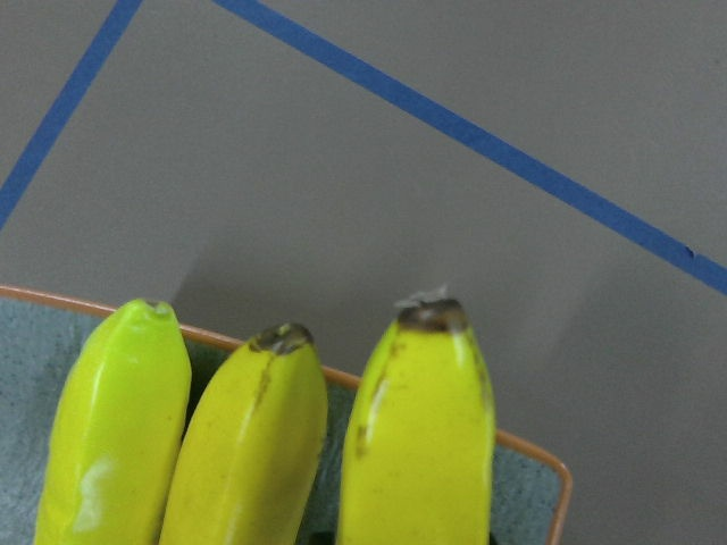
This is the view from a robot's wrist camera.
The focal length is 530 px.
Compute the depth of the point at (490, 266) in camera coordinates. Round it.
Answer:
23 cm
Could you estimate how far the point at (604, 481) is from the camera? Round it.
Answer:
22 cm
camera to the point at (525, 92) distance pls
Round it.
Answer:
23 cm
